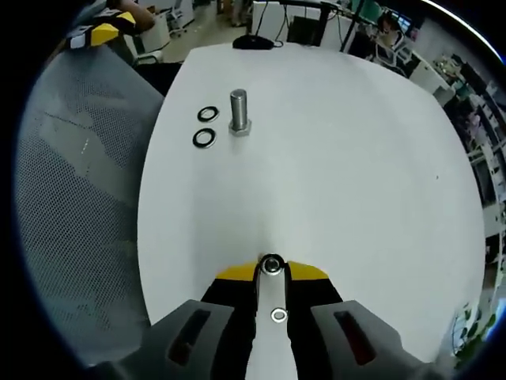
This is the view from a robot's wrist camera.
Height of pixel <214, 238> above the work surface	0.0in
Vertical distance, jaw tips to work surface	2.2in
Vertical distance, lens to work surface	7.6in
